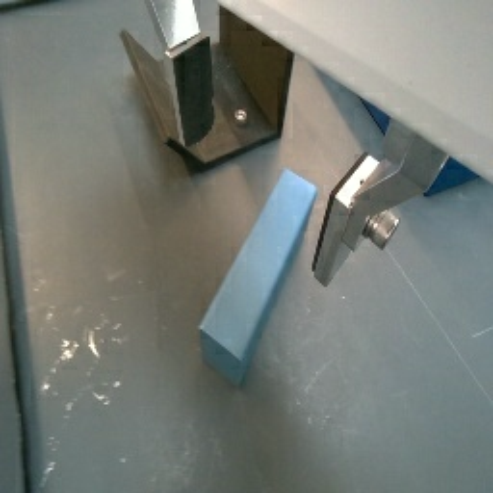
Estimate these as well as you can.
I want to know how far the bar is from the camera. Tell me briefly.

About 0.166 meters.

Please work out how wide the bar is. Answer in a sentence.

I'd estimate 0.027 meters.

